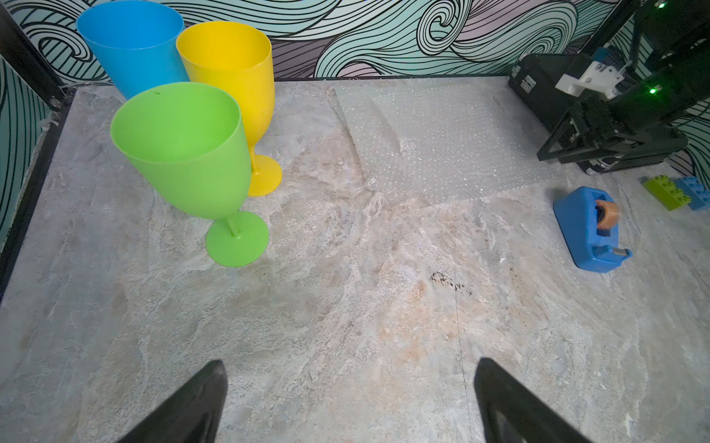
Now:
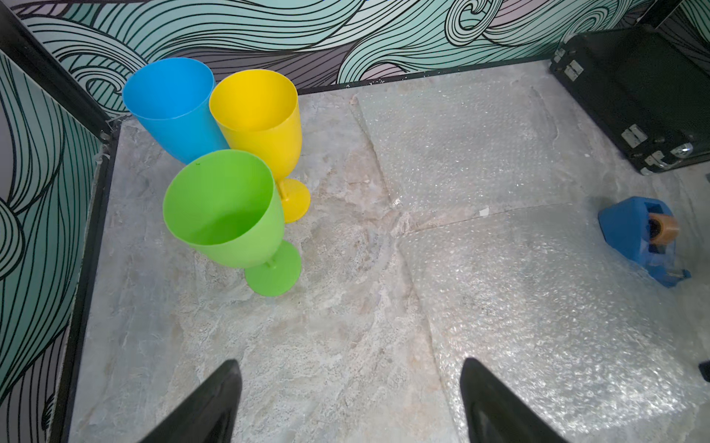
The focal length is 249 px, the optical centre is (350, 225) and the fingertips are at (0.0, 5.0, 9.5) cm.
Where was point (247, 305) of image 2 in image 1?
[206, 276]
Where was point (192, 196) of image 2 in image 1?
[147, 123]
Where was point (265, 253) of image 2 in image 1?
[227, 201]
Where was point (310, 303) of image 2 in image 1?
[276, 275]
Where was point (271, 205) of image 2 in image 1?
[236, 133]
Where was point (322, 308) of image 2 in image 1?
[289, 280]
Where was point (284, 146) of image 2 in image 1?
[255, 99]
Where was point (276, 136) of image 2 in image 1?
[247, 81]
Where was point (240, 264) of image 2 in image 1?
[197, 208]
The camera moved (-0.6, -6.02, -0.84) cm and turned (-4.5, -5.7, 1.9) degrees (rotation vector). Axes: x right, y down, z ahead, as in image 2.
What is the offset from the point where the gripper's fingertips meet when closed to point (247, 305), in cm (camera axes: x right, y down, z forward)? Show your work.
Match in image 1: (206, 276)
Lens distortion: small
Corrected for the turn = (206, 276) rotated by (4.5, 5.7, -1.9) degrees = (240, 258)
Shift in y = 258 - 305 = -47 px
Pixels from centre = 258 - 225 = 33 px
Depth = (focal length * move down - pixels from centre * move ahead) / shift = (249 * (-6.02) - 33 * (-0.84)) / (-47) = (-1498.98 - (-27.72)) / (-47) = -1471.26 / (-47) = 31.3 cm
Right of the camera: about -12.9 cm
Down from the camera: about 9.4 cm
From the fingertips = (right, down, depth) - fingertips = (-12.9, 9.4, 31.3) - (0.0, 5.0, 9.5) = (-12.9, 4.4, 21.8) cm
Is that point where the fingertips would close? no
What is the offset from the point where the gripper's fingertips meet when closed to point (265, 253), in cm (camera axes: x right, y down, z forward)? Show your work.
Match in image 1: (227, 201)
Lens distortion: small
Corrected for the turn = (227, 201) rotated by (4.5, 5.7, -1.9) degrees = (254, 186)
Shift in y = 186 - 253 = -67 px
Pixels from centre = 186 - 225 = -39 px
Depth = (focal length * move down - pixels from centre * move ahead) / shift = (249 * (-6.02) - (-39) * (-0.84)) / (-67) = (-1498.98 - 32.76) / (-67) = -1531.74 / (-67) = 22.9 cm
Right of the camera: about -7.8 cm
Down from the camera: about 2.4 cm
From the fingertips = (right, down, depth) - fingertips = (-7.8, 2.4, 22.9) - (0.0, 5.0, 9.5) = (-7.8, -2.6, 13.4) cm
Is that point where the fingertips would close? no
